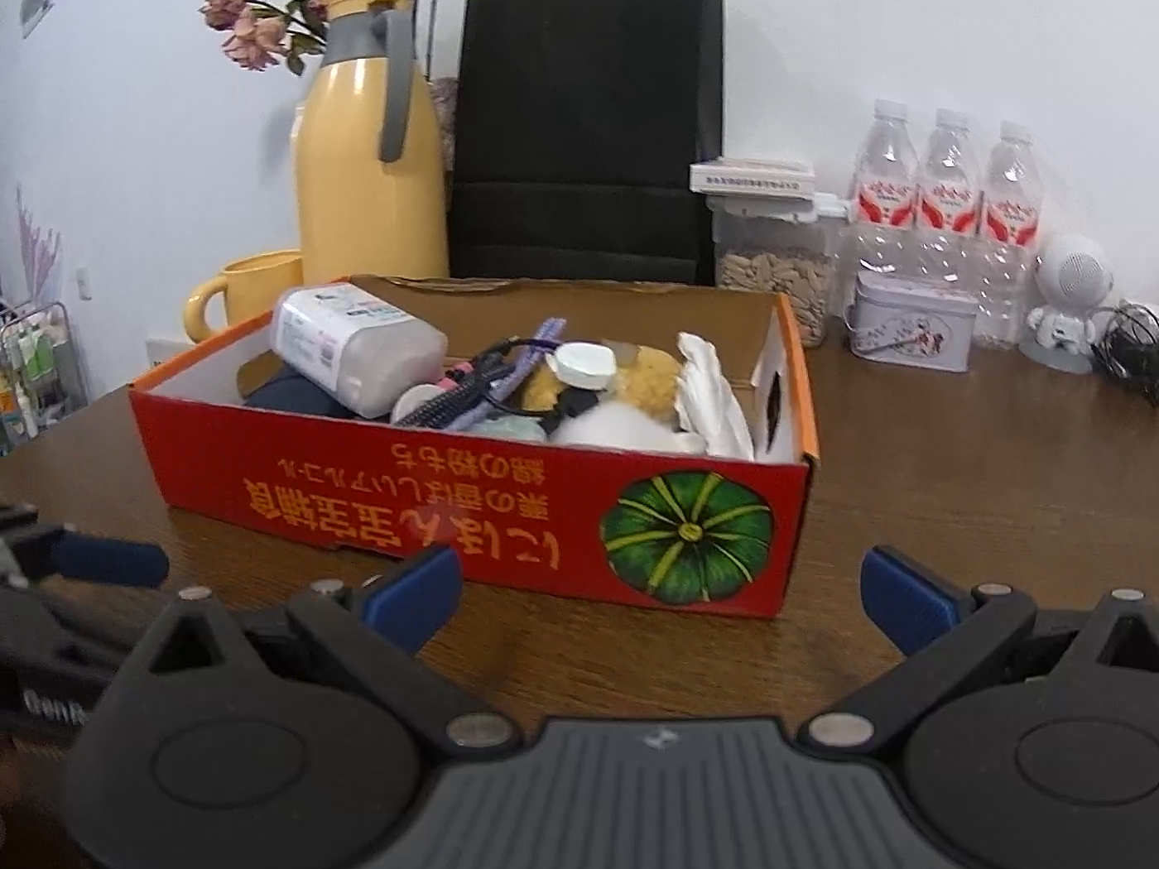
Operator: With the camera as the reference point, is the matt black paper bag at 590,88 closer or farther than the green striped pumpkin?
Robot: Farther.
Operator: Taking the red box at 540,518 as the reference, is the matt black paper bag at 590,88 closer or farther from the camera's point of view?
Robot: Farther.
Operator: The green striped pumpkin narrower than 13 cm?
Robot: Yep.
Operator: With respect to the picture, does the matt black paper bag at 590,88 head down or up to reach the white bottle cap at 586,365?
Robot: Down.
